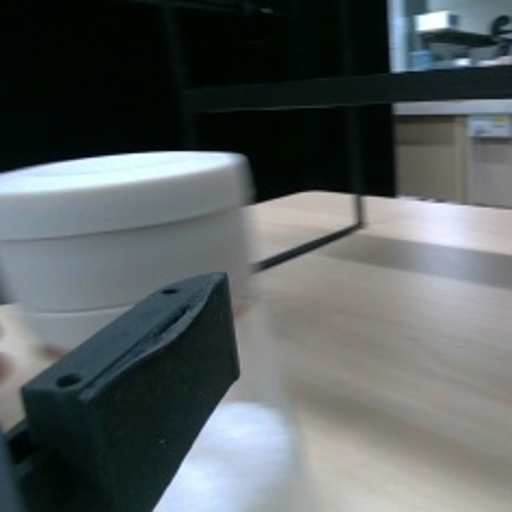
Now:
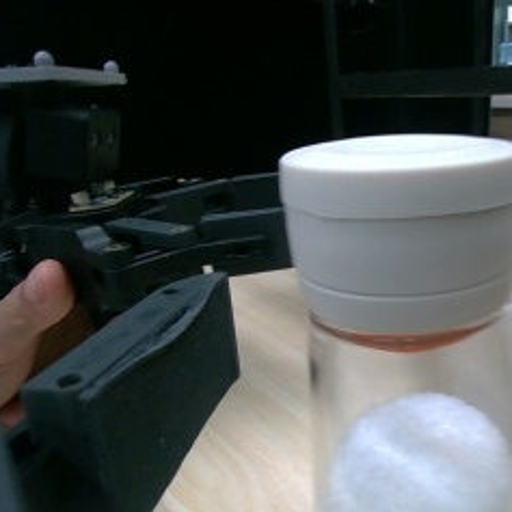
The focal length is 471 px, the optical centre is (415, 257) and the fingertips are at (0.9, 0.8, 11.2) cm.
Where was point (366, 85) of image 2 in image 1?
[211, 98]
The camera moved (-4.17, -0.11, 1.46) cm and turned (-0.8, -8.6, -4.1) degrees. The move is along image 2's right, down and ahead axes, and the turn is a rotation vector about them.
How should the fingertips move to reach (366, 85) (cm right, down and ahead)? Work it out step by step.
In image 1: (211, 98)
Lens distortion: small
Corrected for the turn = (211, 98) rotated by (0.8, 8.6, 4.1) degrees = (301, 88)
Disparity in x = 301 − 366 = -65 px
Pixels from centre = 301 − 415 = -114 px
Depth = (focal length × move right − pixels from centre × move ahead) ÷ disparity = (471 × (-4.17) − (-114) × 1.46) ÷ (-65) = (-1964.07 − (-166.44)) ÷ (-65) = -1797.63 ÷ (-65) = 27.7 cm
Right of the camera = (x − centre x) × depth ÷ focal length = (366 − 415) × 27.7 ÷ 471 = -2.9 cm
Down from the camera = (y − centre y) × depth ÷ focal length = (85 − 257) × 27.7 ÷ 471 = -10.1 cm
From the fingertips = (right, down, depth) − fingertips = (-2.9, -10.1, 27.7) − (0.9, 0.8, 11.2) = (-3.8, -10.9, 16.5) cm
Between the fingers? no
